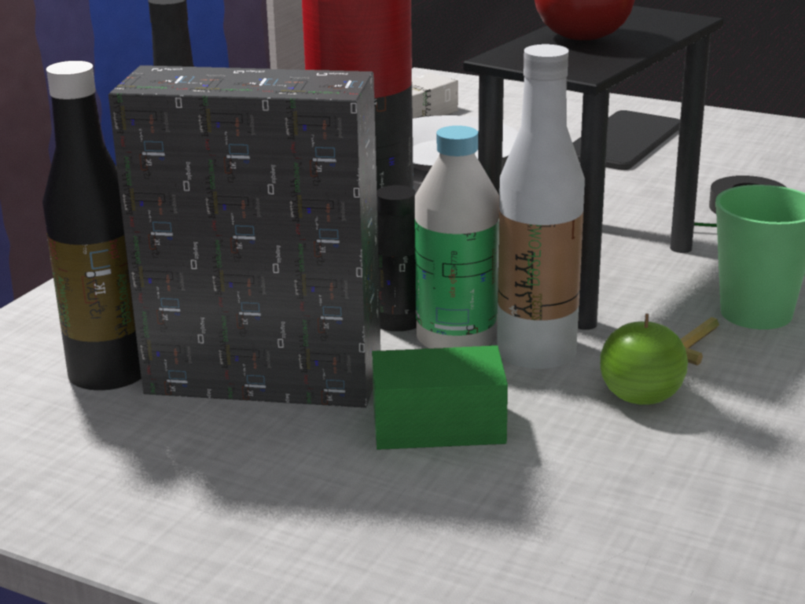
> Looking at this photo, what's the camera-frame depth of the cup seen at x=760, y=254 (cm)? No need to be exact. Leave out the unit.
100
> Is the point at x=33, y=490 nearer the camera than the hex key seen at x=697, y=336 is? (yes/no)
Yes.
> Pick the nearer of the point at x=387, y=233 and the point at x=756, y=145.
point at x=387, y=233
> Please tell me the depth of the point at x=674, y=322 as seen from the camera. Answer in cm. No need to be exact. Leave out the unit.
105
